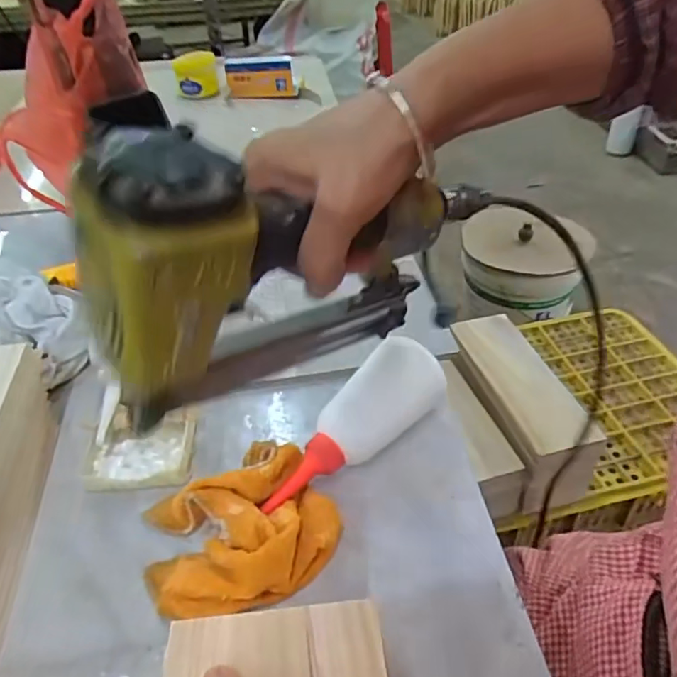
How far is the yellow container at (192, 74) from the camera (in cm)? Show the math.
Opposite edges: (172, 69), (217, 69)
Actual span ≈ 8.3 cm
Span in pixels = 217 - 172 = 45 px
Focal length ≈ 560 px
Depth = focal length * actual span / span in pixels = 560 * 8.3 / 45 = 103.3 cm
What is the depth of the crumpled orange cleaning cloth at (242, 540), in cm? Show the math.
Opposite edges: (156, 610), (332, 500)
Actual span ≈ 13.6 cm
Span in pixels = sqrt((332 - 156)^2 + (610 - 500)^2) = 208 px
Depth = focal length * actual span / span in pixels = 560 * 13.6 / 208 = 36.6 cm
